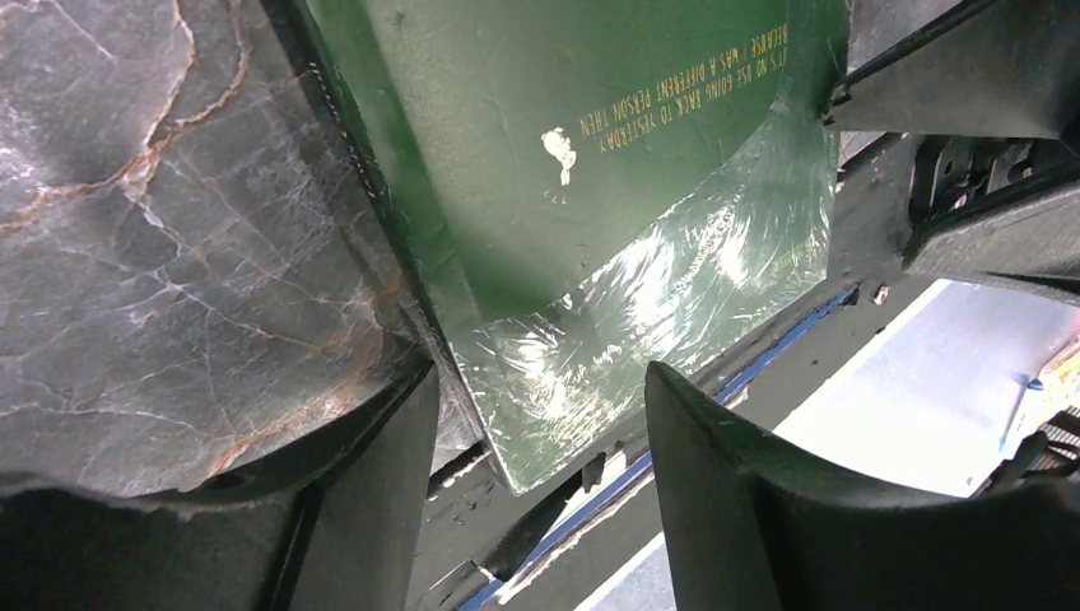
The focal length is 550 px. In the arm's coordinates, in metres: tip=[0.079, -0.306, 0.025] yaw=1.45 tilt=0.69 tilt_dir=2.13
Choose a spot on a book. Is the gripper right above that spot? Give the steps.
Book: at (573, 191)
Where the gripper would land: (534, 369)
Offset right in the picture: about 0.010 m
Offset up in the picture: about 0.049 m
Picture right, in the arm's axes = (cos(yaw), sin(yaw)) = (cos(1.45), sin(1.45)) = (0.121, 0.993)
Picture up, in the arm's axes = (-sin(yaw), cos(yaw)) = (-0.993, 0.121)
Move = offset right * picture right + offset up * picture up = 0.010 * (0.121, 0.993) + 0.049 * (-0.993, 0.121) = (-0.047, 0.016) m
Target = tip + move = (0.079, -0.306) + (-0.047, 0.016) = (0.032, -0.290) m
Length of the move = sqrt((-0.047)^2 + 0.016^2) = 0.050 m
Lined up (within 0.02 m)? 0.050 >= 0.02, so no
